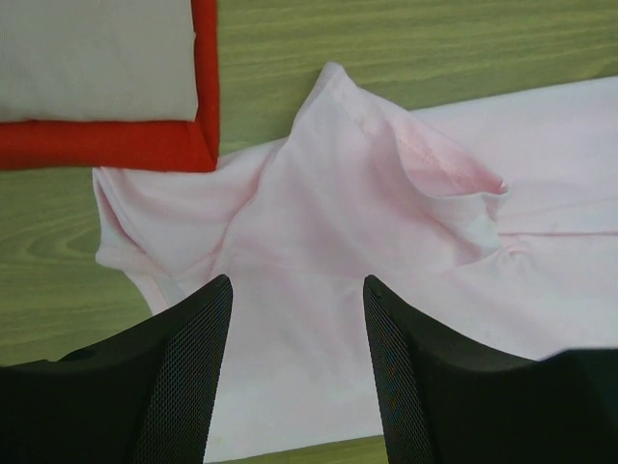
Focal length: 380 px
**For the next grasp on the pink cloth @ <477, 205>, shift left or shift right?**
right

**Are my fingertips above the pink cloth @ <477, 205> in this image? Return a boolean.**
False

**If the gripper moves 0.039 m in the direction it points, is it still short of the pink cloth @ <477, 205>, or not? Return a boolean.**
True

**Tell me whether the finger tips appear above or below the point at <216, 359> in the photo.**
Above

